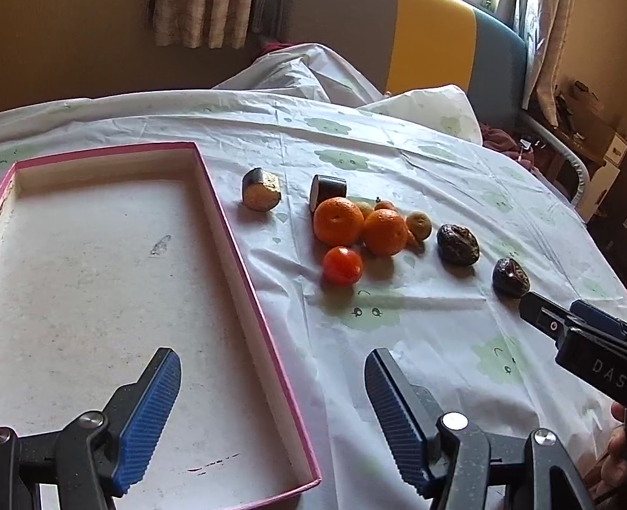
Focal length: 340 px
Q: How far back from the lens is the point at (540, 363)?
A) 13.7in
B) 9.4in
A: B
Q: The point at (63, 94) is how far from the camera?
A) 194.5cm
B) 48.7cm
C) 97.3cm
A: C
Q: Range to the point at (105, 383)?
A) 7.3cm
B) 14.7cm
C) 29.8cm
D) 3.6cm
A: B
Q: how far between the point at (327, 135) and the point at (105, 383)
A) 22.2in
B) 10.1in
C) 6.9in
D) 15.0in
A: D
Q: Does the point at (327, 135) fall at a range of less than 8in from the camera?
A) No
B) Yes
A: A
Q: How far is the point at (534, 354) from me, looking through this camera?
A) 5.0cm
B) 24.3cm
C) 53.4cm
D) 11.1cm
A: B
